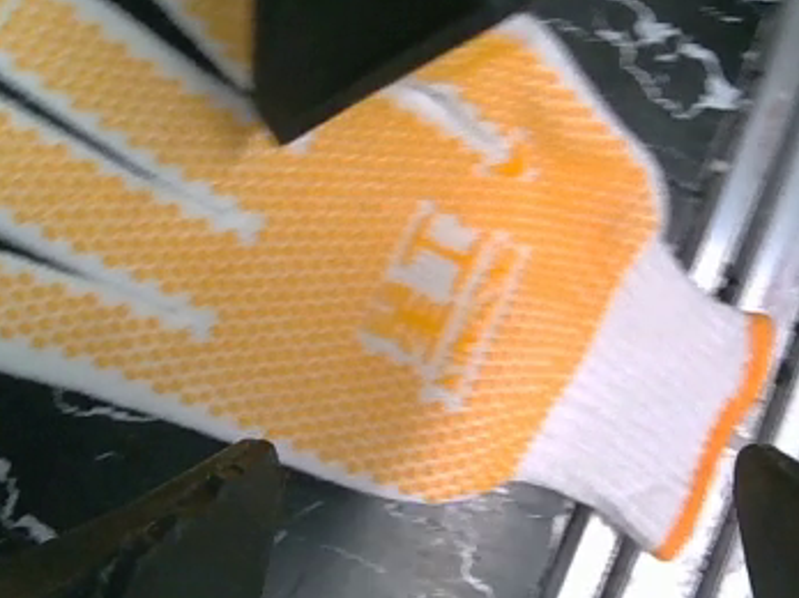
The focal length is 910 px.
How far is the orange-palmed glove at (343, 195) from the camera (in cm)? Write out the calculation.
True size ≈ 21.4 cm
Edge pixels: (3, 82), (770, 337)
Size in pixels = √((770 - 3)² + (337 - 82)²) = 808 px
Distance = focal length · true size / size in pixels = 910 · 21.4 / 808 = 24.1 cm
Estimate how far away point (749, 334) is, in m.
0.27
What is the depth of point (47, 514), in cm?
21.0
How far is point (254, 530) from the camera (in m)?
0.13
